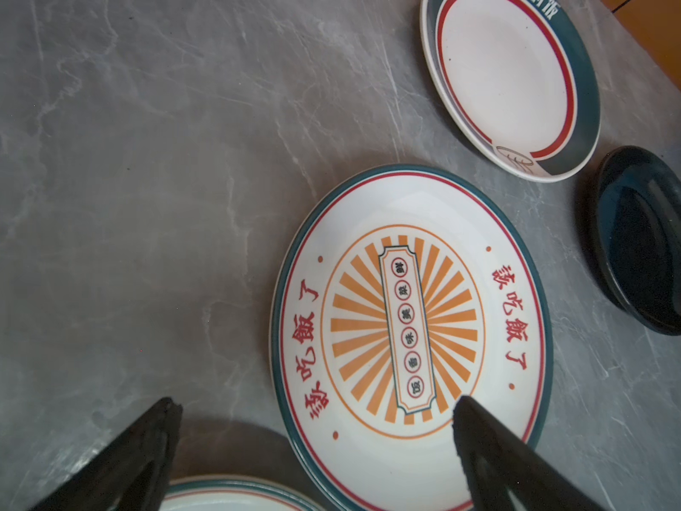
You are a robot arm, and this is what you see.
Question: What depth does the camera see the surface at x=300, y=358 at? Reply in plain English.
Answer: The distance from the camera to the surface at x=300, y=358 is 139 millimetres.

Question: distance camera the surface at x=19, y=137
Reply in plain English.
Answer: Relative to the camera, the surface at x=19, y=137 sits at a depth of 115 millimetres.

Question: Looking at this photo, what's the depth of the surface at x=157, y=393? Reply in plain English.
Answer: From the viewpoint of this photo, the surface at x=157, y=393 is 123 millimetres away.

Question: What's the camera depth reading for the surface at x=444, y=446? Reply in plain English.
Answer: The surface at x=444, y=446 is at a depth of 170 millimetres.

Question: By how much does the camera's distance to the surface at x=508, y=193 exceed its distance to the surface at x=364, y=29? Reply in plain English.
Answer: The surface at x=508, y=193 sits deeper in the scene than the surface at x=364, y=29, by 32 millimetres.

